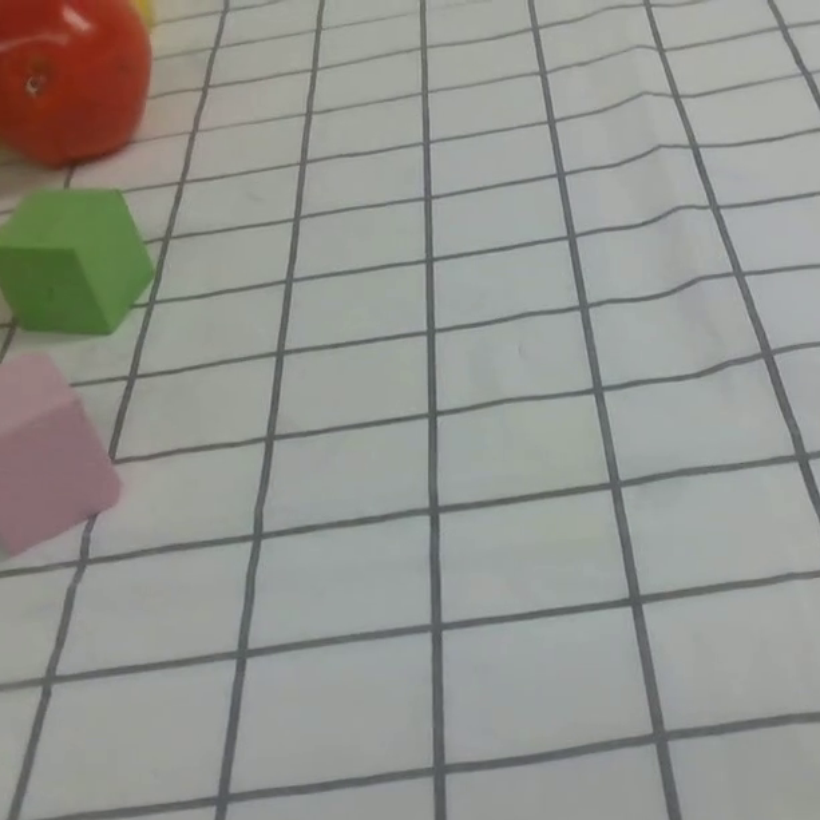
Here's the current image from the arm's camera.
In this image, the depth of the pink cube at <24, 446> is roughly 0.322 metres.
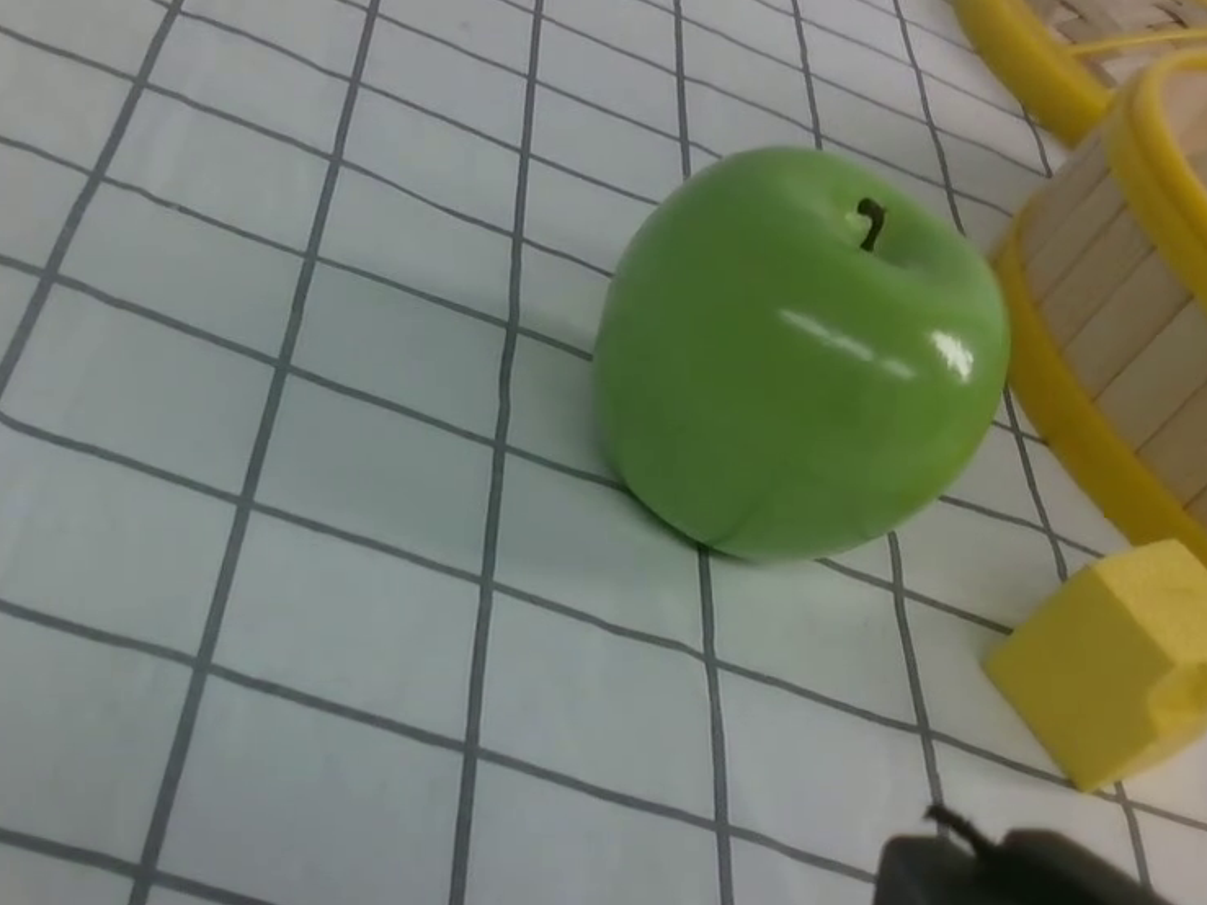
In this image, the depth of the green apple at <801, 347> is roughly 0.270 metres.
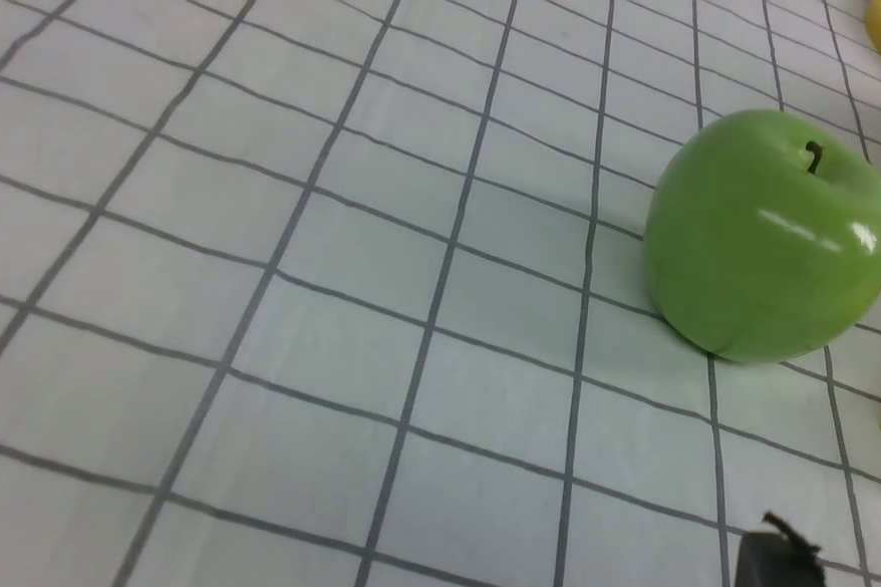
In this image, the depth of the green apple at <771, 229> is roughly 0.270 metres.
